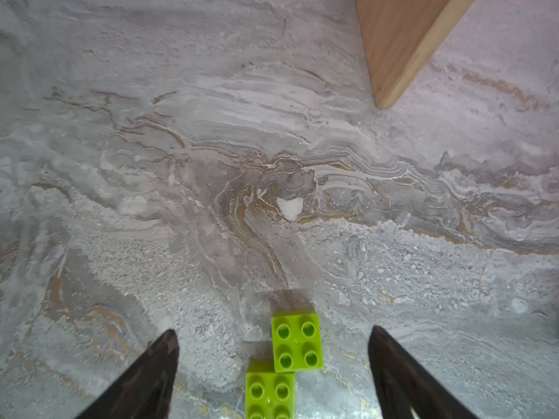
Operator: which of the surface at (x=260, y=393) and the surface at (x=269, y=123) does the camera see from farther away
Robot: the surface at (x=269, y=123)
Operator: Is the surface at (x=472, y=323) more distant from the camera than 14 centimetres?
Robot: yes
Operator: Which is the far one, the surface at (x=35, y=37) or the surface at (x=423, y=390)?
Robot: the surface at (x=35, y=37)
Operator: Tell me if the surface at (x=276, y=134) is nearer to the camera than 10 centimetres.
Robot: no
Operator: What is the depth value of the surface at (x=227, y=157) in centimetres?
Robot: 19.8 centimetres
Operator: Estimate the real-world distance between the surface at (x=423, y=390) and the surface at (x=227, y=157). Report lengths in centimetres.
Robot: 17.9 centimetres
Operator: Kindly provide the distance between the surface at (x=276, y=134) and the surface at (x=269, y=123). Report lengths in centimetres.
Robot: 1.1 centimetres
